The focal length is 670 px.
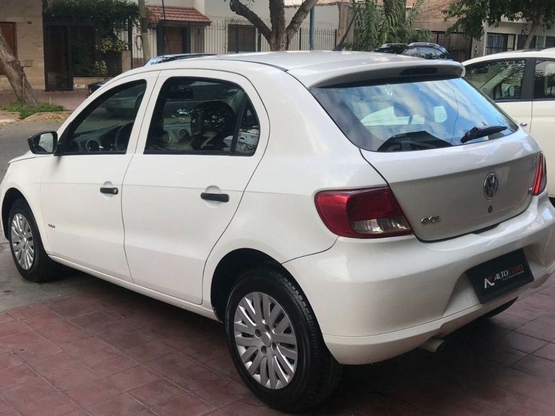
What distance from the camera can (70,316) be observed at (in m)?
4.78

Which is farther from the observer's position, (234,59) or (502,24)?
(502,24)

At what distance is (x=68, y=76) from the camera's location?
26.6 m

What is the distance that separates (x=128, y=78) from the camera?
4.46m

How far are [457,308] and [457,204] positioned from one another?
1.62 feet

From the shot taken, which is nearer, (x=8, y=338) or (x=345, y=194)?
(x=345, y=194)

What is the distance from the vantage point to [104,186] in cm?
439

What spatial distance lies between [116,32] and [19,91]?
8.47 m

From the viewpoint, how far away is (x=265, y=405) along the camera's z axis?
11.5 feet

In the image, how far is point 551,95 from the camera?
7.26 meters

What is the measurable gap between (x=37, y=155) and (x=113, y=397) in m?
2.33

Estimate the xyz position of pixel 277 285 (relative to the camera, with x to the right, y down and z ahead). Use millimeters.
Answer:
(0, 374, 3246)

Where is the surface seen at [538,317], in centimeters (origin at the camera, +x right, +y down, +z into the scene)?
(176, 74, 456)

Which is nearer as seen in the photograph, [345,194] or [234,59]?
[345,194]

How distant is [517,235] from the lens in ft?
11.4

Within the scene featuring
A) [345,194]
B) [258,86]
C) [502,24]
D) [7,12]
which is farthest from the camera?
[502,24]

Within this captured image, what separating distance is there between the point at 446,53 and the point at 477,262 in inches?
383

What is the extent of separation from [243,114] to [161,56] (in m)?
11.0

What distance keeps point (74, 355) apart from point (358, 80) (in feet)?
7.75

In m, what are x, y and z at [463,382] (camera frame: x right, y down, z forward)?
(1.01, 0.95, 3.67)

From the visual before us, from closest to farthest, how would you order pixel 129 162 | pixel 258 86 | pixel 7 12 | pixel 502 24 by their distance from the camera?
pixel 258 86 → pixel 129 162 → pixel 7 12 → pixel 502 24

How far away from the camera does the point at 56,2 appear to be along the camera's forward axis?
2548 cm

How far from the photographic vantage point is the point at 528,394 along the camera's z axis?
11.5 feet
